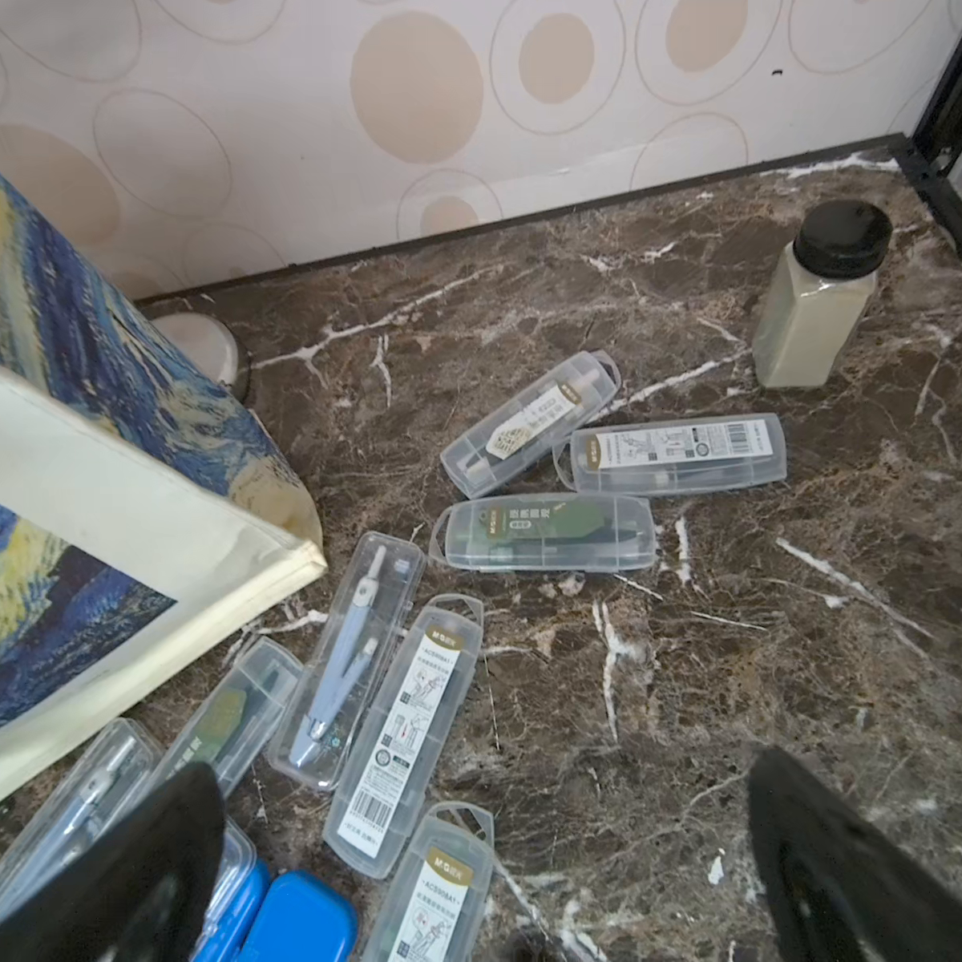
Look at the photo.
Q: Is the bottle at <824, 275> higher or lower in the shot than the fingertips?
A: higher
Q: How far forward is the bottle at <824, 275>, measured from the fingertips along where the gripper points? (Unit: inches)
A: 9.2 inches
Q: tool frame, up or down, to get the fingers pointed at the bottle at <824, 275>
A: up
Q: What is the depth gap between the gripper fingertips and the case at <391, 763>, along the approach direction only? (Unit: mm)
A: 131 millimetres
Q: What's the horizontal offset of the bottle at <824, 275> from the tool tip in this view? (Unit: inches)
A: 6.9 inches to the right
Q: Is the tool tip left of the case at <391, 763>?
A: no
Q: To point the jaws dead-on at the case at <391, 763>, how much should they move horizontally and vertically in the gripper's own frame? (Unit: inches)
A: 2.0 inches to the left and 6.6 inches down
